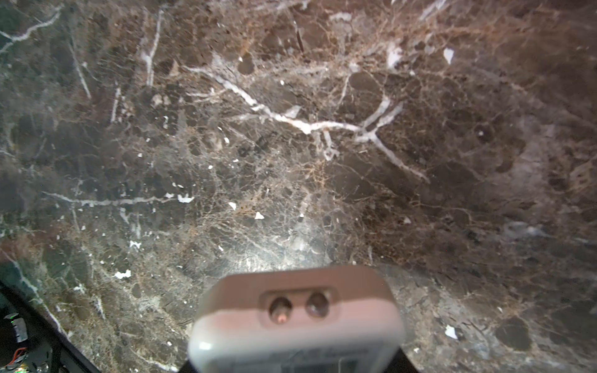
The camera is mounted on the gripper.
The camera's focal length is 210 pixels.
Input: What's the distance from my viewpoint to the spot at pixel (x=80, y=296)?
Output: The depth is 28.7 centimetres.
Input: which one is more distant the spot at pixel (x=445, y=311) or the spot at pixel (x=150, y=149)
Output: That's the spot at pixel (x=150, y=149).
Input: Need the closer of the spot at pixel (x=101, y=231) and the spot at pixel (x=515, y=181) to the camera.
Output: Should be the spot at pixel (x=515, y=181).
Input: the depth at the spot at pixel (x=292, y=30)?
Output: 16.1 centimetres, roughly.
Input: Could you tell me how far apart the spot at pixel (x=520, y=67) and the spot at pixel (x=101, y=231) really are?
Output: 41.2 centimetres
Input: How far from the camera would you say the spot at pixel (x=520, y=67) is?
Output: Its depth is about 11.3 centimetres.
Input: Say how far the spot at pixel (x=515, y=181) is from the spot at pixel (x=150, y=149).
Output: Roughly 30.1 centimetres in a straight line.
